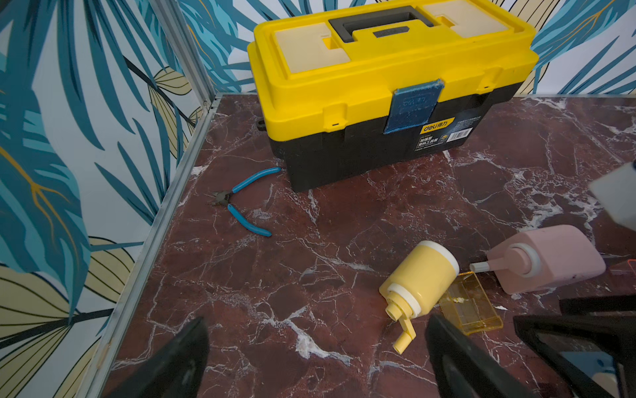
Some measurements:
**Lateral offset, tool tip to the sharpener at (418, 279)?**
Right by 10.0 centimetres

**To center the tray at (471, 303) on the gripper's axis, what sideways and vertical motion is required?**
Right by 19.8 centimetres, down by 15.4 centimetres

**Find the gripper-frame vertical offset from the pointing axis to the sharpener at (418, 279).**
Down by 8.0 centimetres

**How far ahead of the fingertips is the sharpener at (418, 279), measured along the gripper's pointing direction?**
10.1 centimetres

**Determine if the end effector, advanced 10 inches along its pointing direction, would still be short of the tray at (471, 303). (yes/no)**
No

